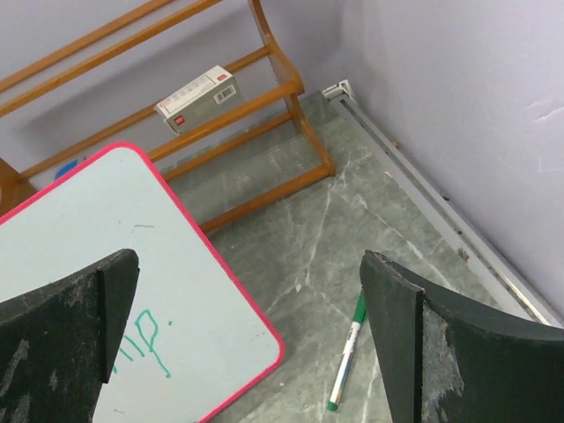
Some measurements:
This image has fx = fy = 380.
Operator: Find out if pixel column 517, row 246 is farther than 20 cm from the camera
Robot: Yes
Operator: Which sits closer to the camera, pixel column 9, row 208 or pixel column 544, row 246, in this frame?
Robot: pixel column 544, row 246
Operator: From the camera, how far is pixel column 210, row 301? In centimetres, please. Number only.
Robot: 40.9
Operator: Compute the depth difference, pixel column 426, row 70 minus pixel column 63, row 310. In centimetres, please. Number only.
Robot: 36.4
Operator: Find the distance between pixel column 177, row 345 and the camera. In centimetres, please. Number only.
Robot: 40.5
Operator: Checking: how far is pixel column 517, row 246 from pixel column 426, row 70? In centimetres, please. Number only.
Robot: 23.1
